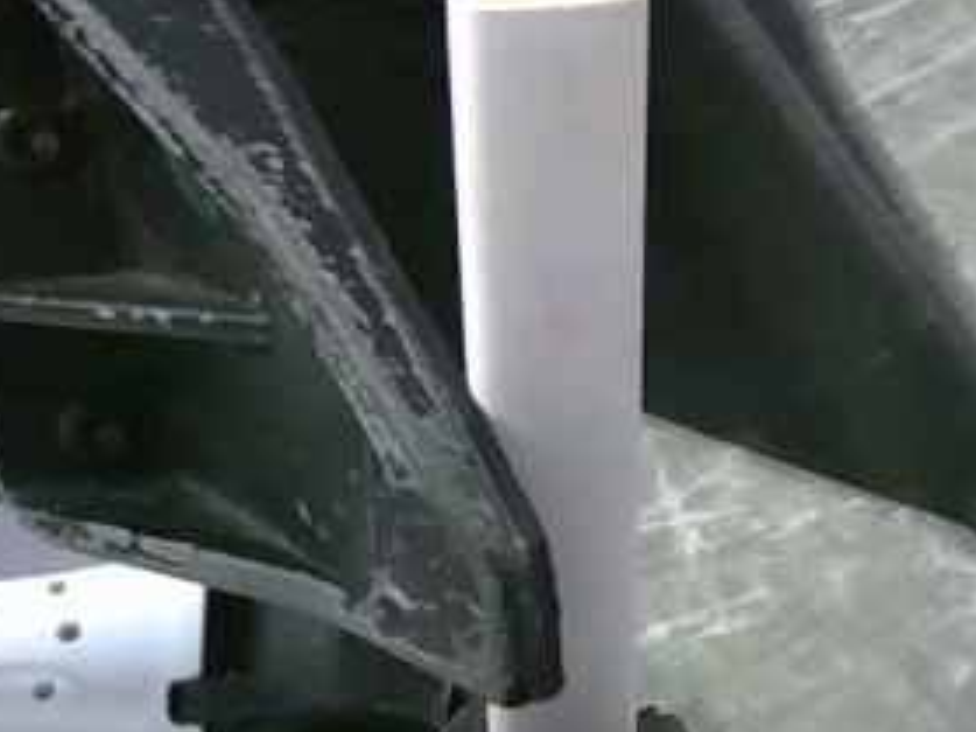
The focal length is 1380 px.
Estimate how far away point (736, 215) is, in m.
0.13
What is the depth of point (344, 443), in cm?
11.8
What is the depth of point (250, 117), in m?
0.11
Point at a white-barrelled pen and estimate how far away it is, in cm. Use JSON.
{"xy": [550, 337], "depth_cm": 10.2}
